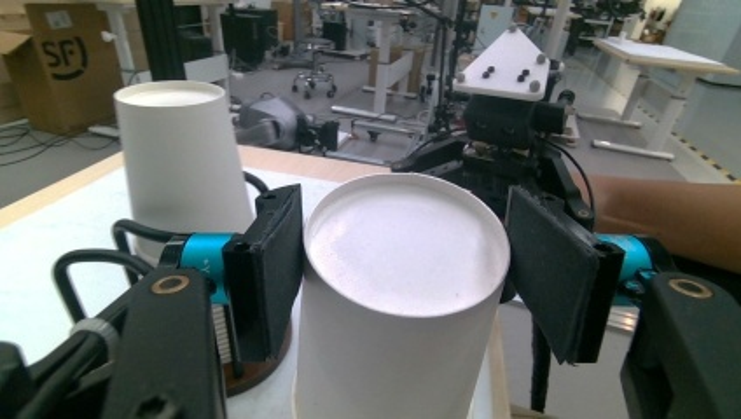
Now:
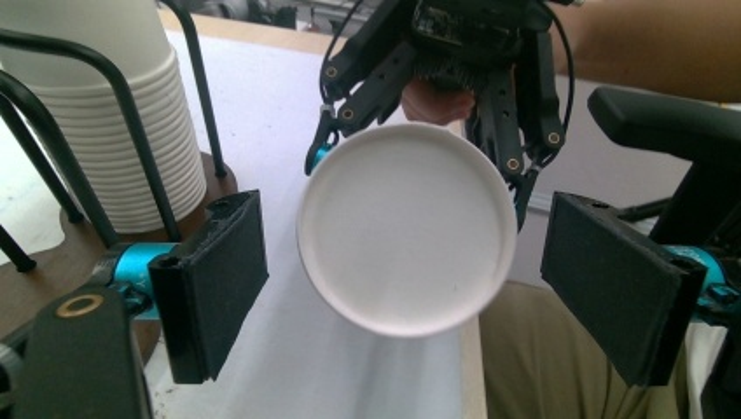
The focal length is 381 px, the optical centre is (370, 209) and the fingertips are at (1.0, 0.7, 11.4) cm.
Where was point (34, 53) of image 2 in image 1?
[156, 242]
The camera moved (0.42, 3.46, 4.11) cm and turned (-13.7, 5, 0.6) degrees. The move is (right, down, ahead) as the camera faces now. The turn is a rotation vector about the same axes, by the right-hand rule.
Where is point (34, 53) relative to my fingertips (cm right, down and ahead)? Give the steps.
Same point in image 1: (156, 242)
Lens distortion: small
With the camera's turn undone = (156, 242) rotated by (13.7, -5, -0.6) degrees = (108, 152)
Disparity in y = 152 - 53 = 99 px
Pixels from centre = 152 - 209 = -57 px
Depth = (focal length * move down - pixels from centre * move ahead) / disparity = (381 * 3.46 - (-57) * 4.11) / 99 = (1318.26 - (-234.27)) / 99 = 1552.53 / 99 = 15.7 cm
Right of the camera ~ -14.0 cm
Down from the camera ~ -6.5 cm
From the fingertips = (right, down, depth) - fingertips = (-14.0, -6.5, 15.7) - (1.0, 0.7, 11.4) = (-15.0, -7.2, 4.3) cm
Would closing now pinch that exact spot? no
